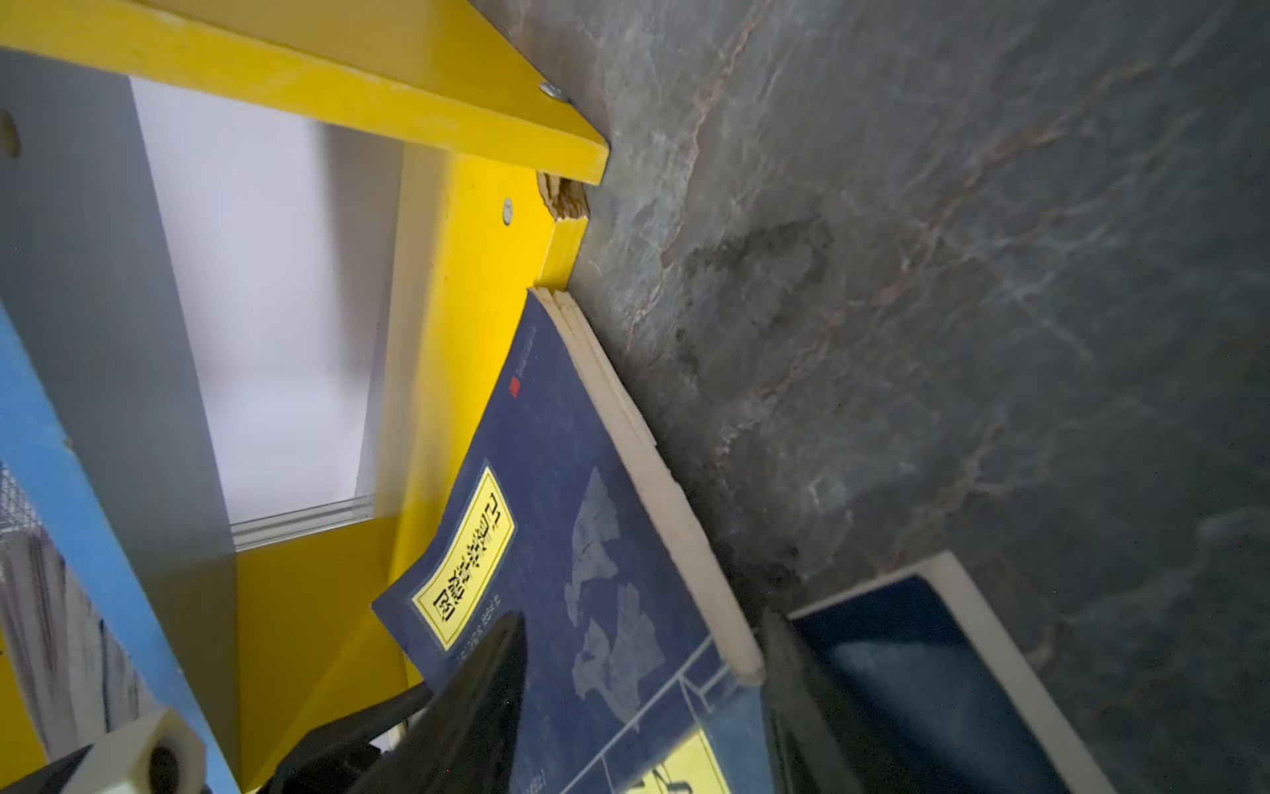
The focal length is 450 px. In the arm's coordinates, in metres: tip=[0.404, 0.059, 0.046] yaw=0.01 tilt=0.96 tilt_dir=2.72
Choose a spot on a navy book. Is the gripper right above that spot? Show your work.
Navy book: at (549, 547)
Going straight down, the gripper lands at: (675, 616)
Error right in the picture ≈ -0.058 m
Error up in the picture ≈ -0.006 m (measured parallel to the ground, though from here the point appears above the landing spot)
Picture right, in the arm's axes = (cos(yaw), sin(yaw)) = (cos(0.01), sin(0.01)) = (1.000, 0.010)
Picture up, in the arm's axes = (-sin(yaw), cos(yaw)) = (-0.010, 1.000)
Move = error right × picture right + error up × picture up = -0.058 × (1.000, 0.010) + (-0.006) × (-0.010, 1.000) = (-0.058, -0.007) m
Target = tip + move = (0.404, 0.059) + (-0.058, -0.007) = (0.346, 0.052) m
Distance to move = √((-0.058)² + (-0.007)²) = 0.058 m
Lined up (within 0.02 m)? 0.058 ≥ 0.02, so no
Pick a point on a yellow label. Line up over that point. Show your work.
Yellow label: at (447, 599)
Going straight down, the gripper lands at: (675, 616)
Error right in the picture ≈ -0.141 m
Error up in the picture ≈ -0.058 m (measured parallel to the ground, though from here the point appears above the landing spot)
Picture right, in the arm's axes = (cos(yaw), sin(yaw)) = (cos(0.01), sin(0.01)) = (1.000, 0.010)
Picture up, in the arm's axes = (-sin(yaw), cos(yaw)) = (-0.010, 1.000)
Move = error right × picture right + error up × picture up = -0.141 × (1.000, 0.010) + (-0.058) × (-0.010, 1.000) = (-0.140, -0.059) m
Target = tip + move = (0.404, 0.059) + (-0.140, -0.059) = (0.264, 0.000) m
Distance to move = √((-0.140)² + (-0.059)²) = 0.152 m
Lined up before moving (within 0.02 m)? 0.152 ≥ 0.02, so no
